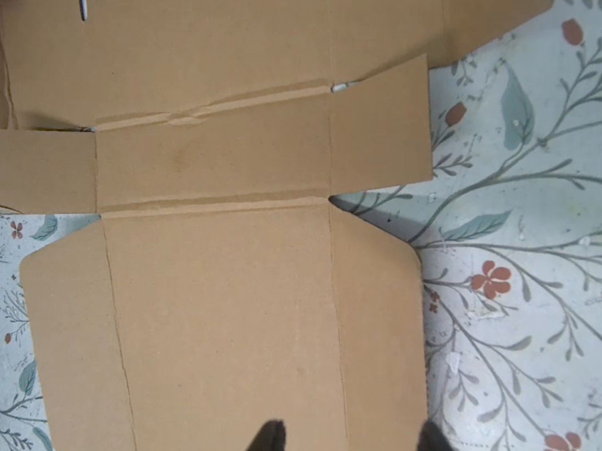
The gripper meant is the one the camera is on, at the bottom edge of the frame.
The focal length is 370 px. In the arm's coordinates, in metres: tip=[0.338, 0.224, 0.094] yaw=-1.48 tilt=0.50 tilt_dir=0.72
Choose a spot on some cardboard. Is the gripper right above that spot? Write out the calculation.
Cardboard: at (227, 14)
Spot straight below the gripper: (409, 336)
Offset right in the picture ≈ -0.092 m
Offset up in the picture ≈ 0.145 m
Picture right, in the arm's axes = (cos(yaw), sin(yaw)) = (cos(-1.48), sin(-1.48)) = (0.091, -0.996)
Picture up, in the arm's axes = (-sin(yaw), cos(yaw)) = (0.996, 0.091)
Move = offset right · picture right + offset up · picture up = -0.092 · (0.091, -0.996) + 0.145 · (0.996, 0.091) = (0.136, 0.105) m
Goal = tip + move = (0.338, 0.224) + (0.136, 0.105) = (0.474, 0.329) m
Length of the move = √(0.136² + 0.105²) = 0.172 m
Lined up (within 0.02 m)? 0.172 ≥ 0.02, so no
